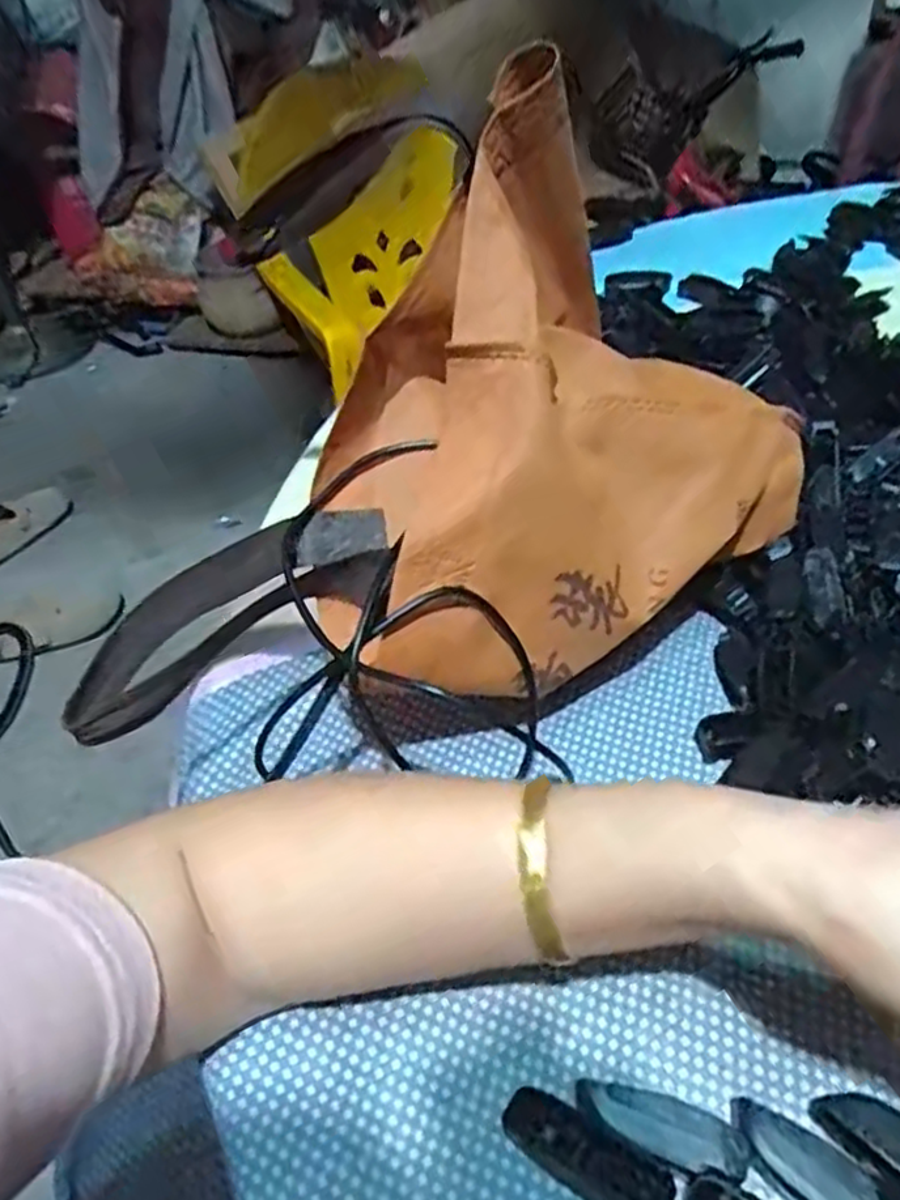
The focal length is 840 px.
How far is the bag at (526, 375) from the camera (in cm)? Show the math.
Opposite edges: (499, 71), (791, 527)
Actual span ~ 23.6 cm
Span in pixels = sqrt((791 - 499)**2 + (527 - 71)**2) = 541 px
Depth = focal length * actual span / span in pixels = 840 * 23.6 / 541 = 36.6 cm
